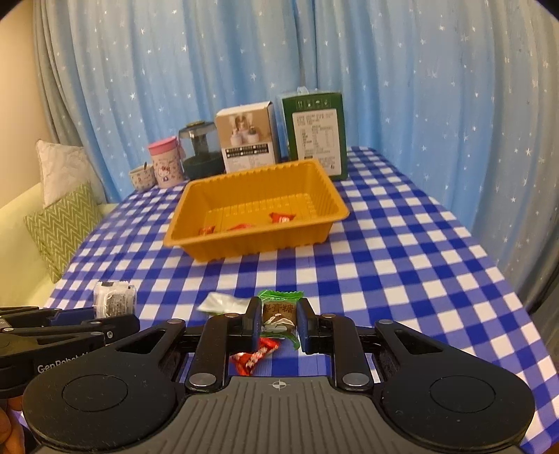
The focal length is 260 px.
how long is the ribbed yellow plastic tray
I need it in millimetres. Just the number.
273
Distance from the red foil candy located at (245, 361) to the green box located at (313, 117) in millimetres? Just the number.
466
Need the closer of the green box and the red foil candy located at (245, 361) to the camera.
red foil candy
